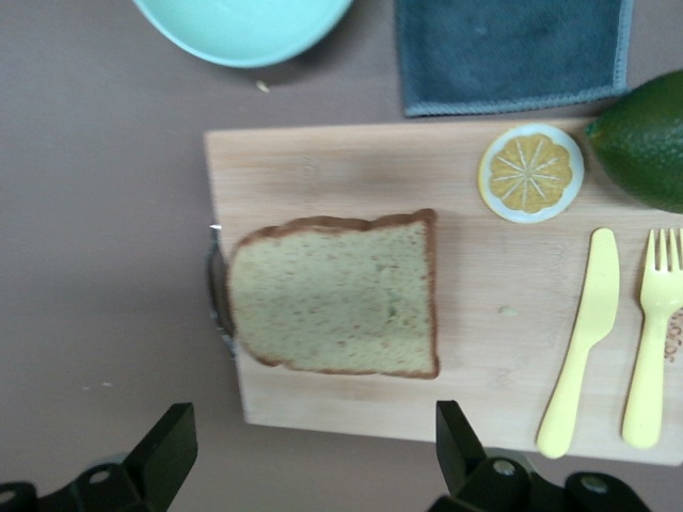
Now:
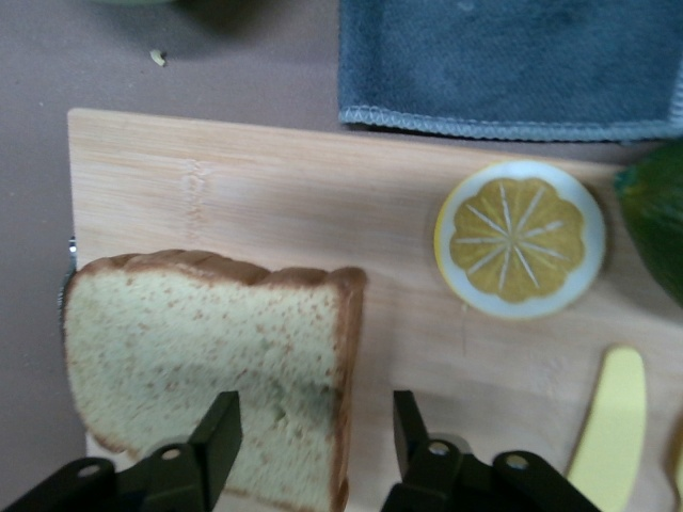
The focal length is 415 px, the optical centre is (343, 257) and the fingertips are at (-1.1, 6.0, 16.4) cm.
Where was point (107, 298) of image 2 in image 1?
[260, 258]
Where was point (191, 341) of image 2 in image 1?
[326, 276]
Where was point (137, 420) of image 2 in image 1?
[289, 339]
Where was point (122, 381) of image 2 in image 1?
[276, 314]
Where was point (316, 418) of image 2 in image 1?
[417, 309]
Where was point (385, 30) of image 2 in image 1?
[429, 51]
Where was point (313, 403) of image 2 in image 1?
[414, 300]
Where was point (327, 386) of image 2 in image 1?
[423, 286]
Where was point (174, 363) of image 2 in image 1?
[315, 293]
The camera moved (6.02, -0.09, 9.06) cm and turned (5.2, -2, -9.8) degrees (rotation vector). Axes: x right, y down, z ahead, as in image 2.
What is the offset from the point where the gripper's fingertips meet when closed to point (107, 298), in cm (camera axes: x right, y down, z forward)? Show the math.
Same point in image 1: (260, 258)
Lens distortion: small
Corrected for the turn = (260, 258) rotated by (-5.2, 2, 9.8) degrees = (273, 283)
Parallax in x = 273 − 107 = 166 px
Pixels from centre = 273 − 343 = -70 px
Depth = (focal length × move right − pixels from centre × move ahead) / parallax = (415 × 6.02 − (-70) × 9.06) / 166 = (2498.3 − (-634.2)) / 166 = 3132.5 / 166 = 18.9 cm
Right of the camera ≈ -10.9 cm
Down from the camera ≈ 1.9 cm
From the fingertips = (right, down, depth) − fingertips = (-10.9, 1.9, 18.9) − (-1.1, 6.0, 16.4) = (-9.8, -4.1, 2.5) cm
Between the fingers? no
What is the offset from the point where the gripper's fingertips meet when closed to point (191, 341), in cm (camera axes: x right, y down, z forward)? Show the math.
Same point in image 1: (326, 276)
Lens distortion: small
Corrected for the turn = (326, 276) rotated by (-5.2, 2, 9.8) degrees = (334, 312)
Parallax in x = 334 − 191 = 143 px
Pixels from centre = 334 − 343 = -9 px
Depth = (focal length × move right − pixels from centre × move ahead) / parallax = (415 × 6.02 − (-9) × 9.06) / 143 = (2498.3 − (-81.54)) / 143 = 2579.84 / 143 = 18.0 cm
Right of the camera = (x − centre x) × depth / focal length = (191 − 343) × 18.0 / 415 = -6.6 cm
Down from the camera = (y − centre y) × depth / focal length = (341 − 257) × 18.0 / 415 = 3.6 cm
From the fingertips = (right, down, depth) − fingertips = (-6.6, 3.6, 18.0) − (-1.1, 6.0, 16.4) = (-5.5, -2.4, 1.6) cm
Between the fingers? no
